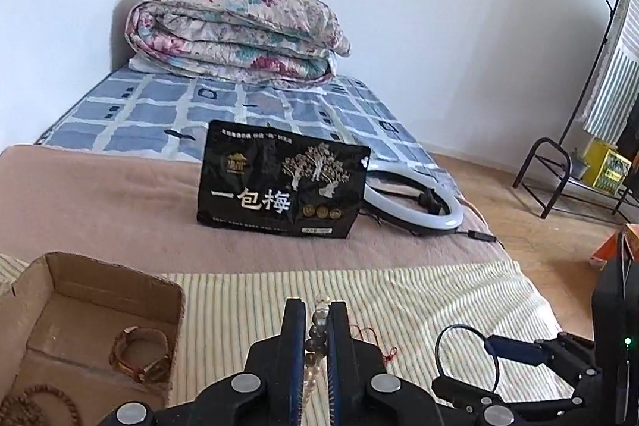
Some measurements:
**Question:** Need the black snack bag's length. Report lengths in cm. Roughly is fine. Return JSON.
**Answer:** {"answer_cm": 23}

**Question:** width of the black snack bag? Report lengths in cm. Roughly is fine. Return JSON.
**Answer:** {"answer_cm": 15}

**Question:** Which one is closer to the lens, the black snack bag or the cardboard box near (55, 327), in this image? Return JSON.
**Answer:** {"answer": "cardboard box"}

